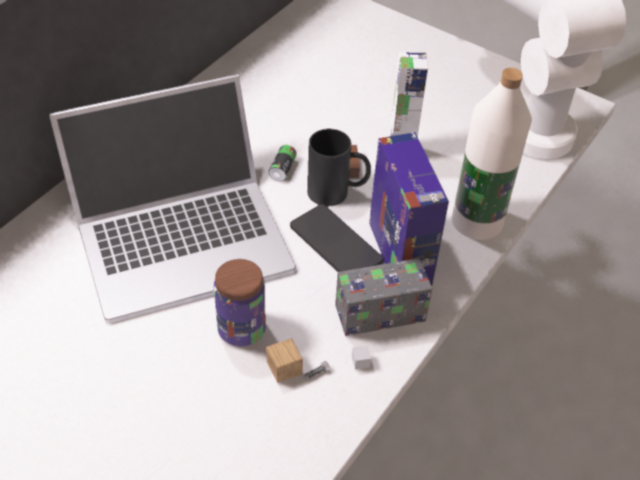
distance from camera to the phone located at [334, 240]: 150cm
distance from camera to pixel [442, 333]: 139cm
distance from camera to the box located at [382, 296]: 133cm
